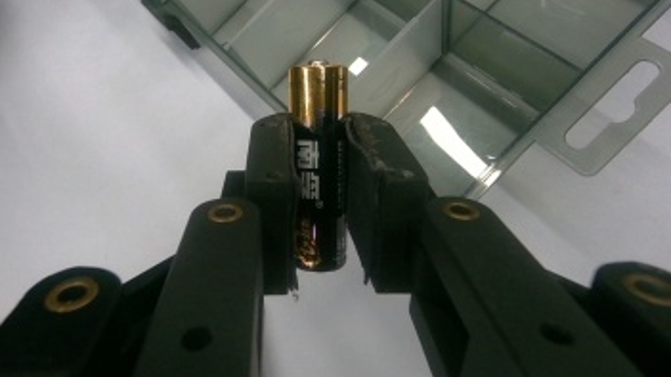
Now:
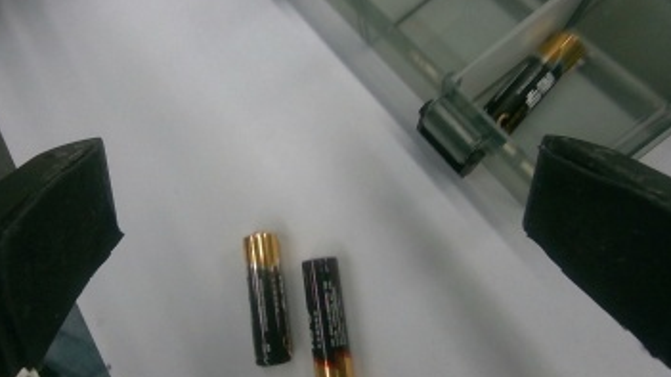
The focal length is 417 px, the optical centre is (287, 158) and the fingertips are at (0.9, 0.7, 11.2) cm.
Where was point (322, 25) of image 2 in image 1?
[224, 79]
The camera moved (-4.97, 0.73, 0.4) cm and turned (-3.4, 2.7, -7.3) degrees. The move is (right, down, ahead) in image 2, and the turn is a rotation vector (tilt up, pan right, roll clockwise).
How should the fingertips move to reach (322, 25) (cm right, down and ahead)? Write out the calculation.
Same point in image 1: (224, 79)
Lens distortion: small
Without the rotation = (224, 79) rotated by (3.4, -2.7, 7.3) degrees = (215, 44)
Parallax in x = 215 − 322 = -107 px
Pixels from centre = 215 − 287 = -72 px
Depth = (focal length × move right − pixels from centre × move ahead) ÷ parallax = (417 × (-4.97) − (-72) × 0.4) ÷ (-107) = (-2072.49 − (-28.8)) ÷ (-107) = -2043.69 ÷ (-107) = 19.1 cm
Right of the camera = (x − centre x) × depth ÷ focal length = (322 − 287) × 19.1 ÷ 417 = 1.6 cm
Down from the camera = (y − centre y) × depth ÷ focal length = (25 − 158) × 19.1 ÷ 417 = -6.1 cm
From the fingertips = (right, down, depth) − fingertips = (1.6, -6.1, 19.1) − (0.9, 0.7, 11.2) = (0.7, -6.8, 7.9) cm
Is that point where the fingertips would close? no
